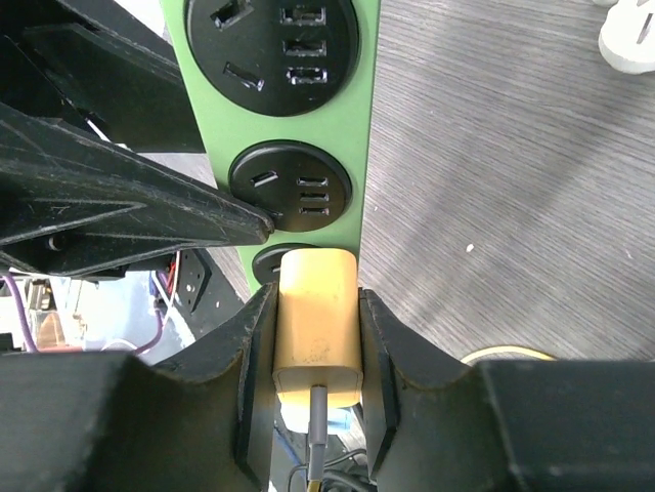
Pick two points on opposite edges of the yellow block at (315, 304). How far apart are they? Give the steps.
Real size ≈ 4.4 cm
Opposite edges: (314, 248), (318, 383)
Apparent size = √((318 − 314)² + (383 − 248)²) = 135 px
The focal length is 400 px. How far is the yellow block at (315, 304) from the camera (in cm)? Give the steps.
Depth = focal length × real size ÷ apparent size = 400 × 4.4 ÷ 135 = 13.0 cm
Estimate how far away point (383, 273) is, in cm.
29.8
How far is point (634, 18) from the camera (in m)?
0.156
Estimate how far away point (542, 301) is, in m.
0.220
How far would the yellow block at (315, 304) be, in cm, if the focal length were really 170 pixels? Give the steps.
Depth = focal length × real size ÷ apparent size = 170 × 4.4 ÷ 135 = 5.5 cm
